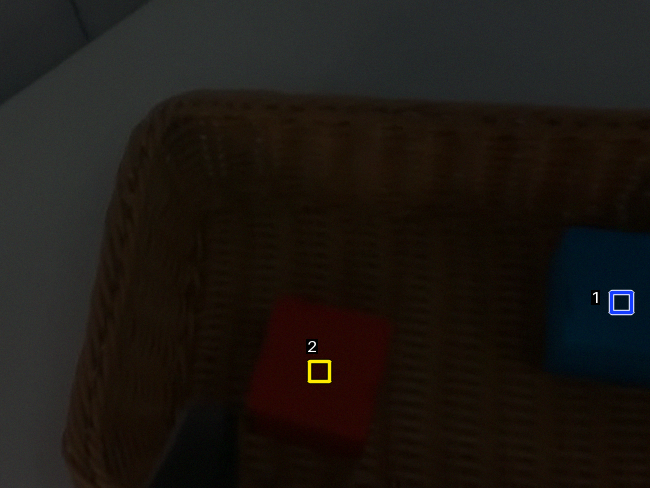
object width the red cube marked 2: 4.9 cm.
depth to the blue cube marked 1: 40.5 cm.
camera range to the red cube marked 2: 40.8 cm.
